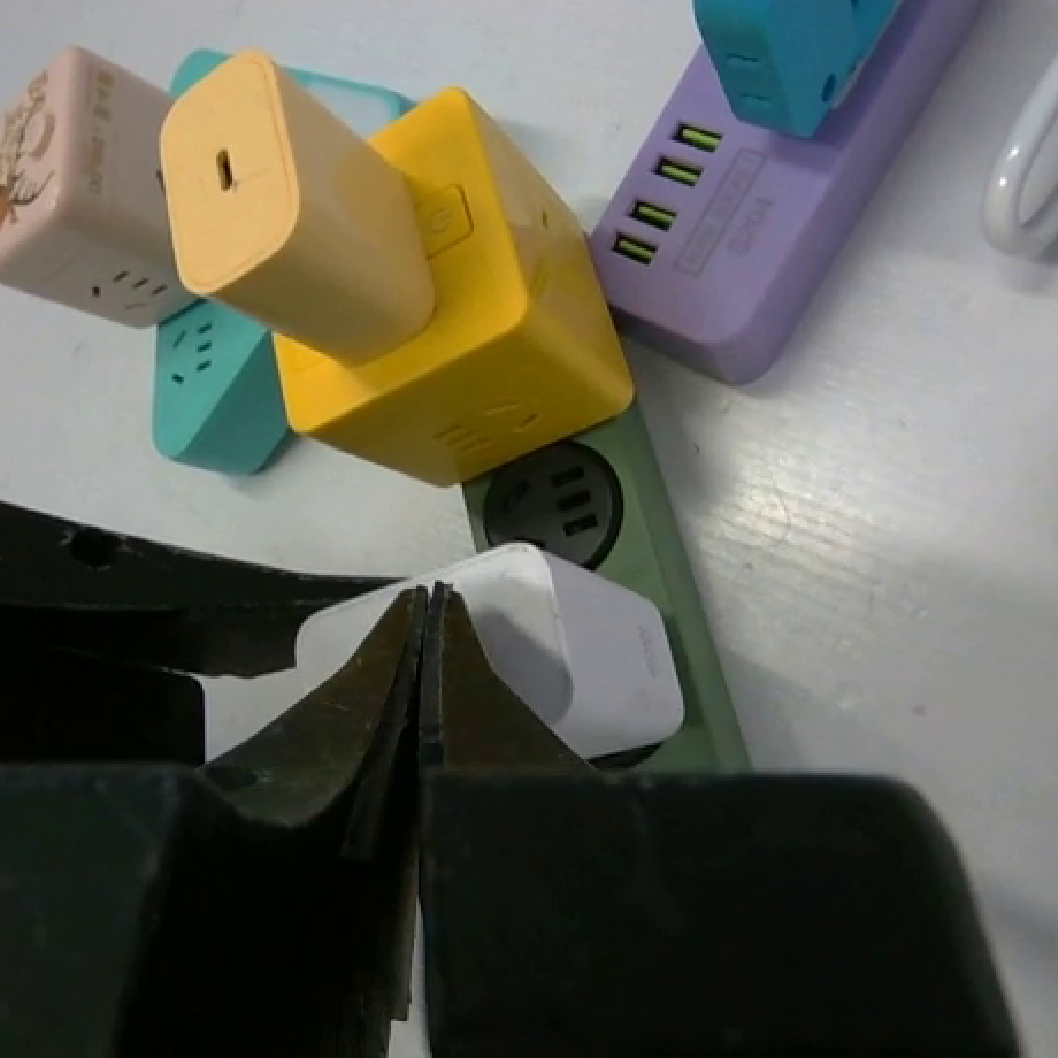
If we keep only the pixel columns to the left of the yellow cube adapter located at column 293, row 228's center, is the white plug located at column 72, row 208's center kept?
yes

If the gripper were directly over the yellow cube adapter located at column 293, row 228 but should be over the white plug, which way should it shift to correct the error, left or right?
left

